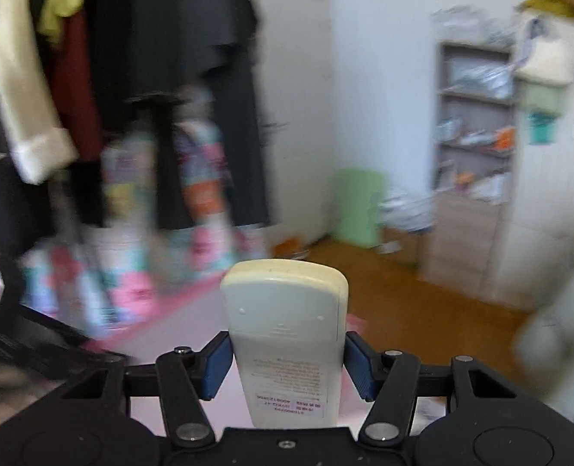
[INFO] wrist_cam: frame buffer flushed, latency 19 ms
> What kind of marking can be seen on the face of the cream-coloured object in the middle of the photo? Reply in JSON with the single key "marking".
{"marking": "small printed text"}
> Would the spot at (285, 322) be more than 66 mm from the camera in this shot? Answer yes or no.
Yes.
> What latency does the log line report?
19 ms
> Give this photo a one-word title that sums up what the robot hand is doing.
Gripping
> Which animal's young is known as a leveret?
The hare
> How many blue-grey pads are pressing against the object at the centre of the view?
Two pads
